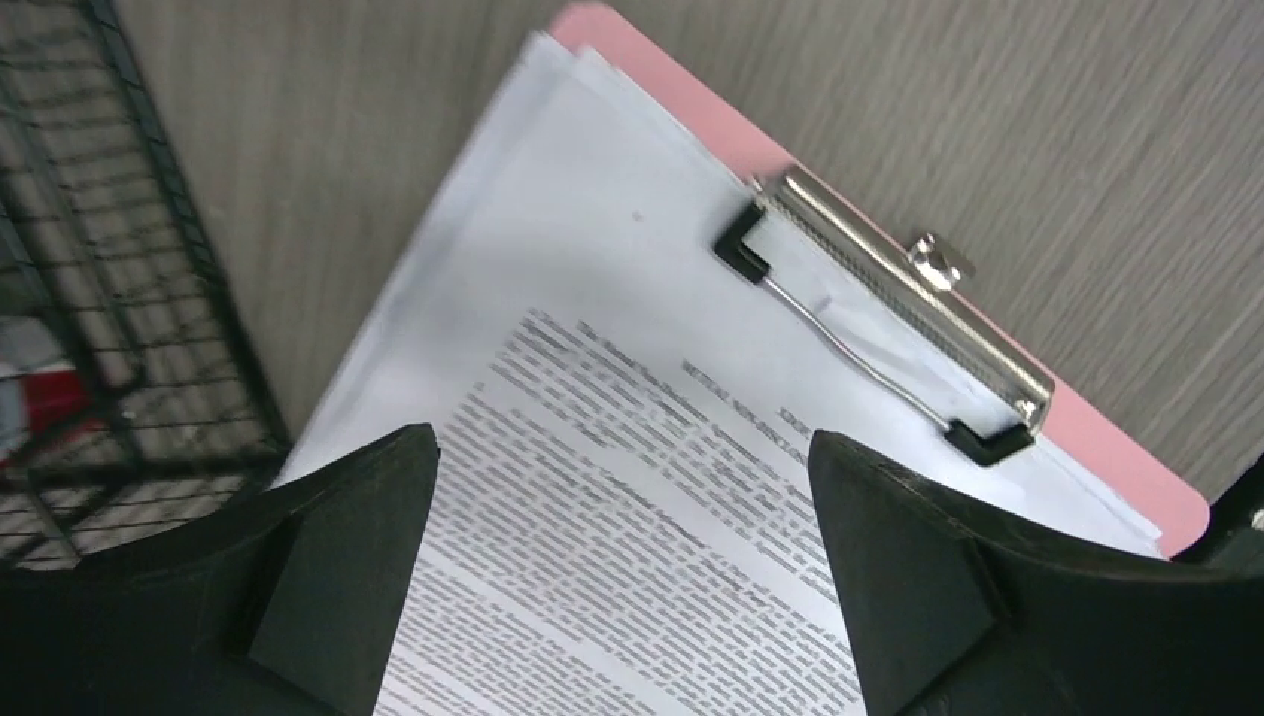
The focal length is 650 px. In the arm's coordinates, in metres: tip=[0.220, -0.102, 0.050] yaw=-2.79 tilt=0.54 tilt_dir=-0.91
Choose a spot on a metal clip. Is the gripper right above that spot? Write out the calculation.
Metal clip: at (904, 287)
Going straight down, the gripper lands at: (644, 375)
Offset right in the image ≈ 0.068 m
Offset up in the image ≈ 0.029 m
Image right, in the arm's axes = (cos(yaw), sin(yaw)) = (cos(-2.79), sin(-2.79)) = (-0.939, -0.344)
Image up, in the arm's axes = (-sin(yaw), cos(yaw)) = (0.344, -0.939)
Move = offset right × image right + offset up × image up = 0.068 × (-0.939, -0.344) + 0.029 × (0.344, -0.939) = (-0.054, -0.051) m
Target = tip + move = (0.220, -0.102) + (-0.054, -0.051) = (0.166, -0.153) m
Distance to move = √((-0.054)² + (-0.051)²) = 0.074 m
Lined up (within 0.02 m)? 0.074 ≥ 0.02, so no
